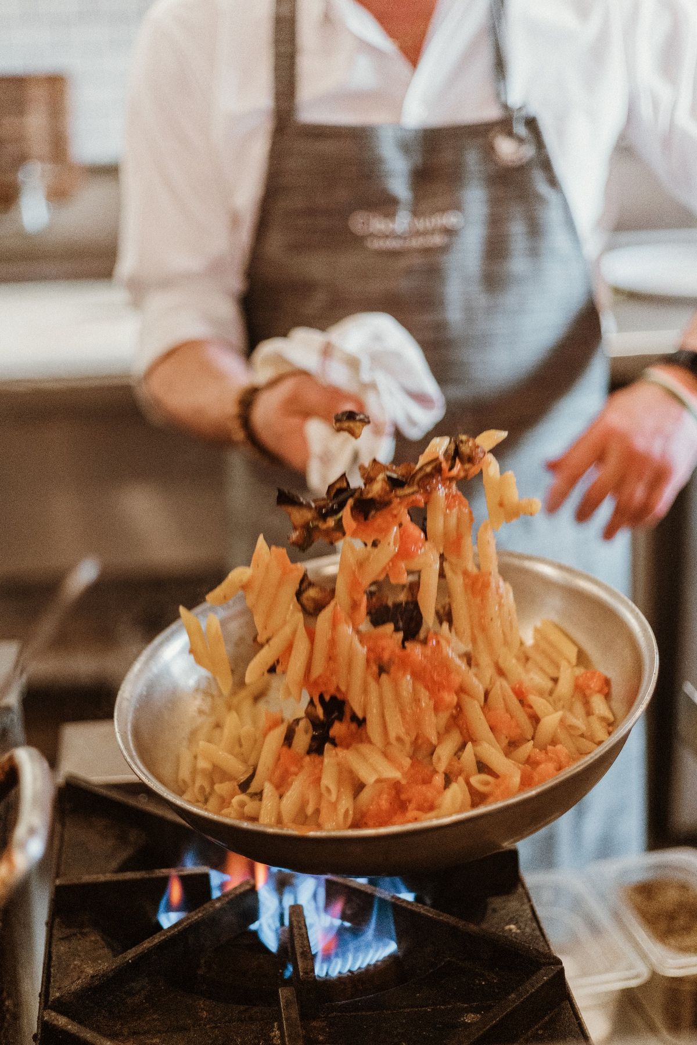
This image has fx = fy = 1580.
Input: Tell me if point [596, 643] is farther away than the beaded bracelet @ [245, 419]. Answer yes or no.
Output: no
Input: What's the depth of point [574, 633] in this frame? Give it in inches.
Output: 36.3
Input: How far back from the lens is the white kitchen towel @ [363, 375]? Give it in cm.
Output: 113.2
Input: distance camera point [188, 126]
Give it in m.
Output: 1.377
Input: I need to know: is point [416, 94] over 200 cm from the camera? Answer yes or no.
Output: no
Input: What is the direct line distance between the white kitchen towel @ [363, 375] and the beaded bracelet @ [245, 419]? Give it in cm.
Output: 13.1
